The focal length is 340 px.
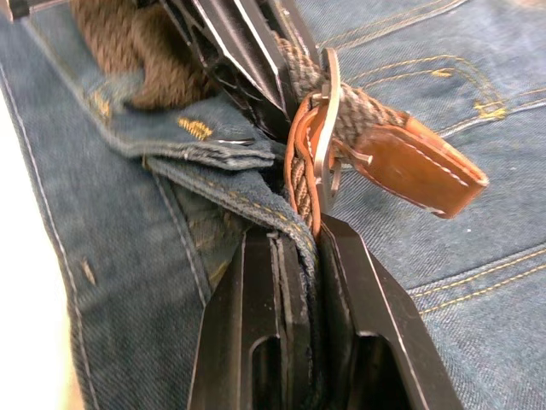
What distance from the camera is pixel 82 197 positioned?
0.394 ft

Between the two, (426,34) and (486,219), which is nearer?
(486,219)

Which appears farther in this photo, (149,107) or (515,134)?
(515,134)

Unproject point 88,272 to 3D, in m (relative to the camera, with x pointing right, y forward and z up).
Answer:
(-0.060, 0.108, -0.022)

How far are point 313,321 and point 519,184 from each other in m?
0.13

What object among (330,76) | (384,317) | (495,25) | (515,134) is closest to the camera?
(384,317)

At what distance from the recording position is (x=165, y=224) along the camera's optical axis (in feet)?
0.38

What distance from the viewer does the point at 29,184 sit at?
0.12 m

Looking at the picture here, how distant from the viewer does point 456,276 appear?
0.11m

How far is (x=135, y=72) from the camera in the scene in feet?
0.45

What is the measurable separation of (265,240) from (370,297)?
0.03 meters

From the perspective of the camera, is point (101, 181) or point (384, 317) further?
point (101, 181)

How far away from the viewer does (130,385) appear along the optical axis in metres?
0.10

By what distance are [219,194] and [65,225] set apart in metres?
0.06

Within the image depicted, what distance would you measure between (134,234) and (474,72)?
18.1cm

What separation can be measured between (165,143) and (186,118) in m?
0.01

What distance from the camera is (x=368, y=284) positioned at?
0.213 feet

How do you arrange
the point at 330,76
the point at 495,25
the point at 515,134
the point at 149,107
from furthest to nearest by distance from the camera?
the point at 495,25, the point at 515,134, the point at 149,107, the point at 330,76

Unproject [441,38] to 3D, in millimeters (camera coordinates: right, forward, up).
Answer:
(93, 181, 90)

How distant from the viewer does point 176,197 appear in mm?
118

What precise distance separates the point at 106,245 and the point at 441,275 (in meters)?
0.11

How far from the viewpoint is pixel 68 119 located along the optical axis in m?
0.14

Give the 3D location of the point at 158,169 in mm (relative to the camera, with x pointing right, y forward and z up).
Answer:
(-38, 111, 11)
